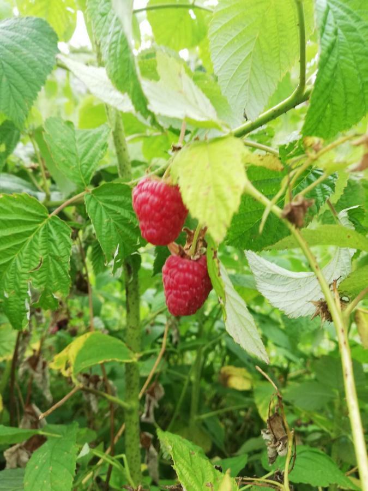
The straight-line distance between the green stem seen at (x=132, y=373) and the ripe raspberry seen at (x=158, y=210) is 13.4cm.
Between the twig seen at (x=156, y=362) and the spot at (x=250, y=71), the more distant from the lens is the twig seen at (x=156, y=362).
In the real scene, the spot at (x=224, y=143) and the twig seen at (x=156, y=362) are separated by 18.1cm, point to point.
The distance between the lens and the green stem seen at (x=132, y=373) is 32.4cm.
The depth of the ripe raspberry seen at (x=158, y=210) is 21.3cm.
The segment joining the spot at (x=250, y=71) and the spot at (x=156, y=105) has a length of 6.7cm.
